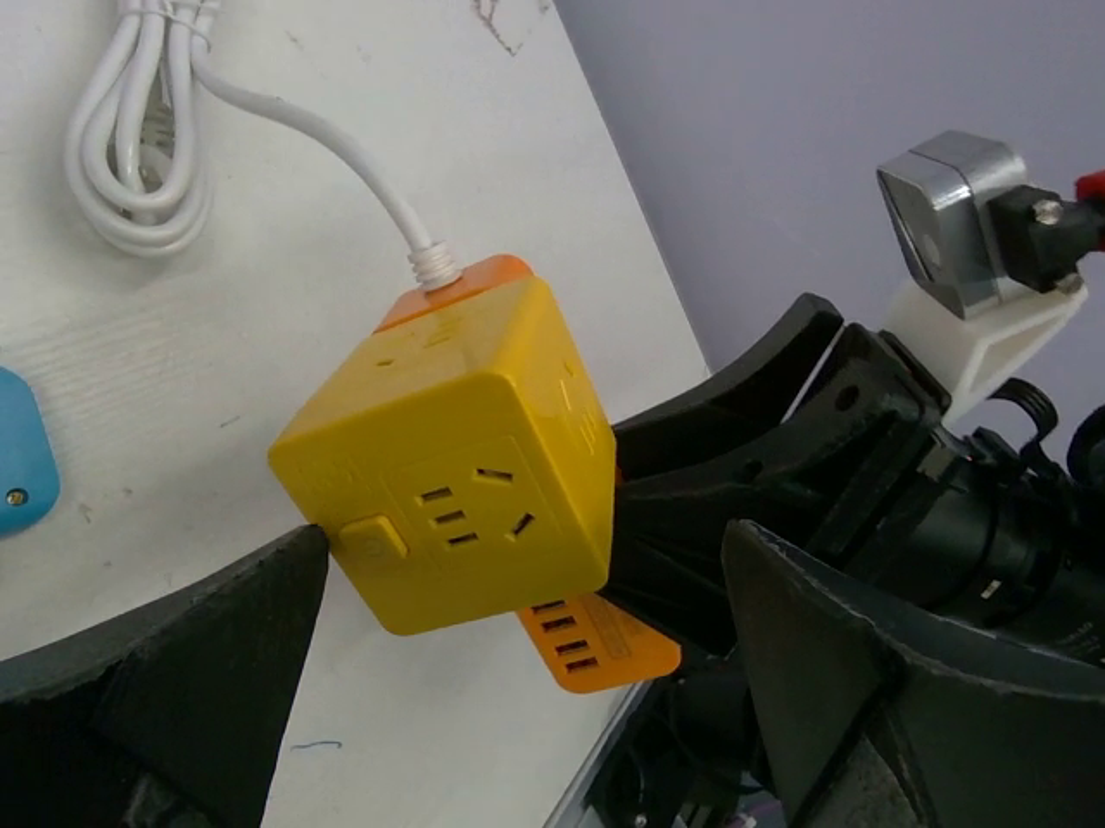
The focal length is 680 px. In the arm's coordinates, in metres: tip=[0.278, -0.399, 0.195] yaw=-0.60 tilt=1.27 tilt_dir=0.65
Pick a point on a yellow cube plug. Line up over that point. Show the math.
Yellow cube plug: pixel (453, 466)
Going straight down, the gripper lands at: (526, 530)
Error right in the picture ≈ -0.023 m
Error up in the picture ≈ 0.011 m
Picture right, in the arm's axes = (cos(yaw), sin(yaw)) = (cos(-0.60), sin(-0.60)) = (0.825, -0.565)
Picture up, in the arm's axes = (-sin(yaw), cos(yaw)) = (0.565, 0.825)
Move = error right · picture right + error up · picture up = -0.023 · (0.825, -0.565) + 0.011 · (0.565, 0.825) = (-0.013, 0.022) m
Target = tip + move = (0.278, -0.399) + (-0.013, 0.022) = (0.265, -0.377) m
Length of the move = √((-0.013)² + 0.022²) = 0.026 m
Already lined up (within 0.02 m)? 0.026 ≥ 0.02, so no
